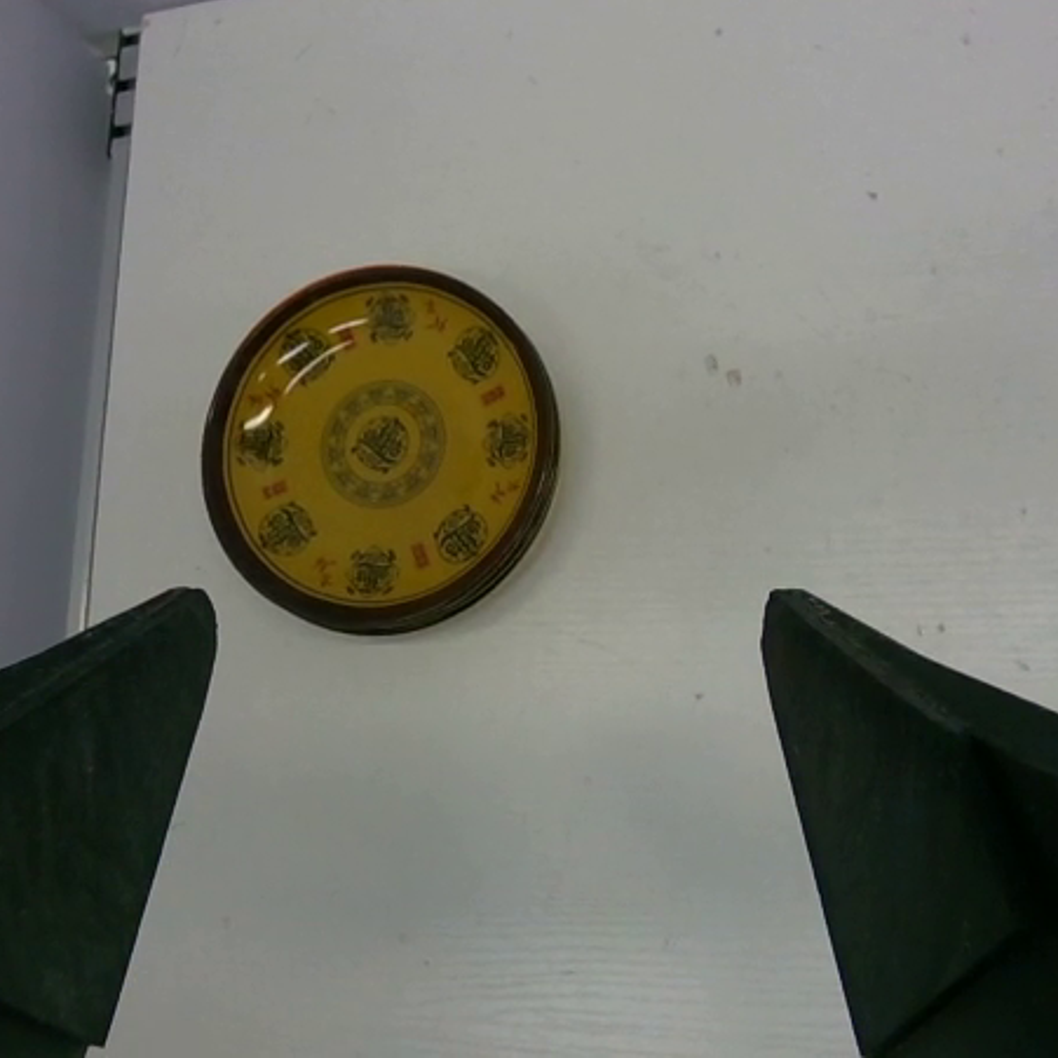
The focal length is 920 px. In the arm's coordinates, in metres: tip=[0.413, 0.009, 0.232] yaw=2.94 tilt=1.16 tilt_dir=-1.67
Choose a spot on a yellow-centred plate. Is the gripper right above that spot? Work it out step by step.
Yellow-centred plate: pixel (383, 449)
Where the gripper would land: (642, 692)
Gap right in the image ≈ -0.100 m
Gap up in the image ≈ 0.098 m
Image right, in the arm's axes = (cos(yaw), sin(yaw)) = (cos(2.94), sin(2.94)) = (-0.980, 0.200)
Image up, in the arm's axes = (-sin(yaw), cos(yaw)) = (-0.200, -0.980)
Move = gap right × image right + gap up × image up = -0.100 × (-0.980, 0.200) + 0.098 × (-0.200, -0.980) = (0.078, -0.116) m
Goal = tip + move = (0.413, 0.009) + (0.078, -0.116) = (0.491, -0.107) m
Distance to move = √(0.078² + (-0.116)²) = 0.140 m
Lined up (within 0.02 m)? 0.140 ≥ 0.02, so no
